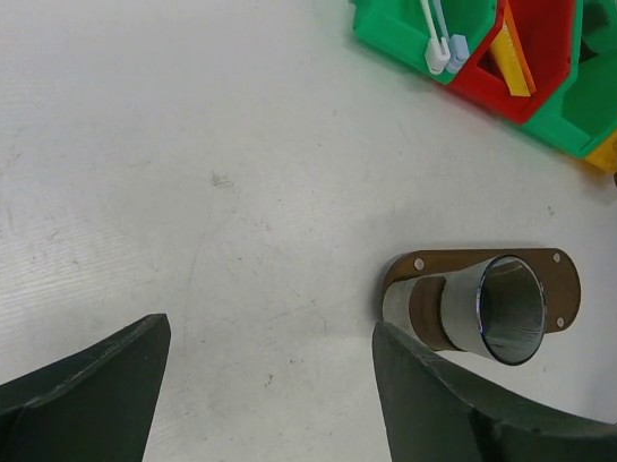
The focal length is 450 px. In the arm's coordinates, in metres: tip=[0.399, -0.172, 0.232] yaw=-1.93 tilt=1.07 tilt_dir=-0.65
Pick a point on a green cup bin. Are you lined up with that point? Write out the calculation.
Green cup bin: pixel (391, 25)
Where the gripper would land if it went straight down: (150, 325)
Error right in the picture ≈ 0.196 m
Error up in the picture ≈ 0.281 m
Picture right, in the arm's axes = (cos(yaw), sin(yaw)) = (cos(-1.93), sin(-1.93)) = (-0.352, -0.936)
Picture up, in the arm's axes = (-sin(yaw), cos(yaw)) = (0.936, -0.352)
Move = error right * picture right + error up * picture up = 0.196 * (-0.352, -0.936) + 0.281 * (0.936, -0.352) = (0.194, -0.282) m
Goal = tip + move = (0.399, -0.172) + (0.194, -0.282) = (0.593, -0.454) m
Length of the move = sqrt(0.194^2 + (-0.282)^2) = 0.342 m
Lined up (within 0.02 m)? 0.342 >= 0.02, so no
